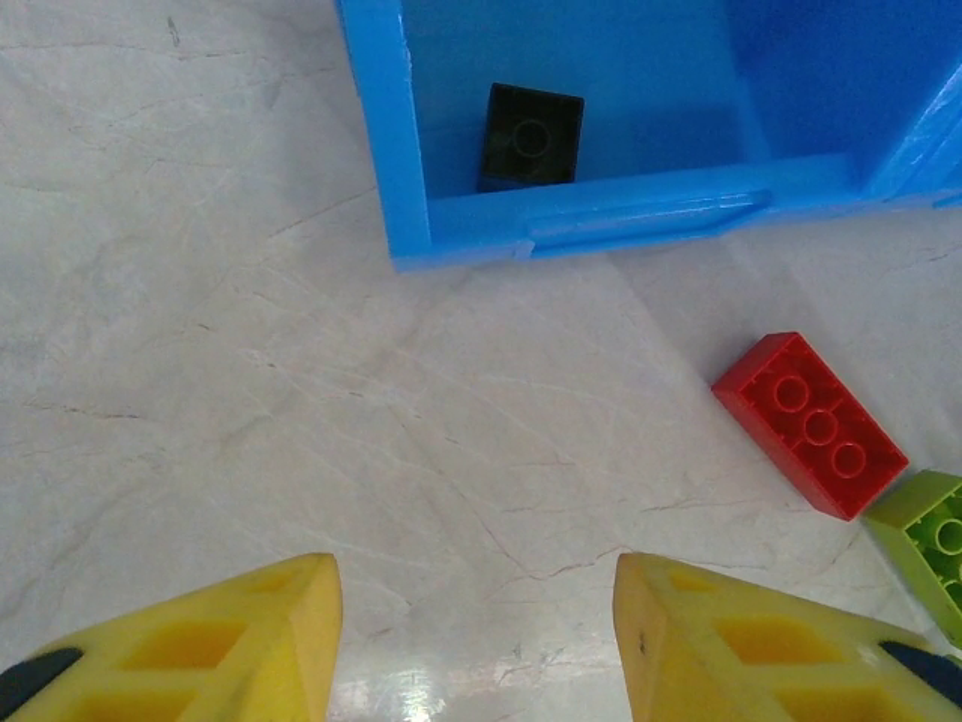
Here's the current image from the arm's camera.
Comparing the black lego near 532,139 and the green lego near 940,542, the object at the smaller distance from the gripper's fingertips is the black lego.
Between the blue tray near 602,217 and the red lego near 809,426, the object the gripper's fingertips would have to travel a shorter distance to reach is the blue tray.
